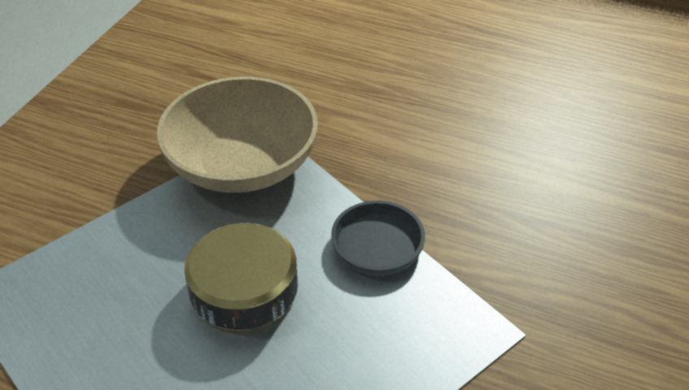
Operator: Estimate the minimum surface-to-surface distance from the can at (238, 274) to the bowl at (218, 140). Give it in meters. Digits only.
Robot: 0.039
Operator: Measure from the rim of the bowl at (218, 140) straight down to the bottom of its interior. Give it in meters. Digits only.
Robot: 0.039
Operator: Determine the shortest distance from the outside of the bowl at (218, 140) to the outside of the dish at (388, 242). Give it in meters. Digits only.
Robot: 0.055
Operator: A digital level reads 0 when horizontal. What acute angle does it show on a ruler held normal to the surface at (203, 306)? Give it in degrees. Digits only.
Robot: 0
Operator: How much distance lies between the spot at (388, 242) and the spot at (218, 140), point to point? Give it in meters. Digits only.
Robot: 0.199
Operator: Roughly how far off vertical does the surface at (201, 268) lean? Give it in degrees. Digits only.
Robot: 90
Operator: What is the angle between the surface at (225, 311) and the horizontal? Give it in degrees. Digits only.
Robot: 89
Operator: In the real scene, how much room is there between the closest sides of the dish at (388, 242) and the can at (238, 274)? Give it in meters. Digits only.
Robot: 0.035
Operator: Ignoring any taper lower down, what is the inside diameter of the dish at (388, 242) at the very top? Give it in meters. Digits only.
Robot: 0.070
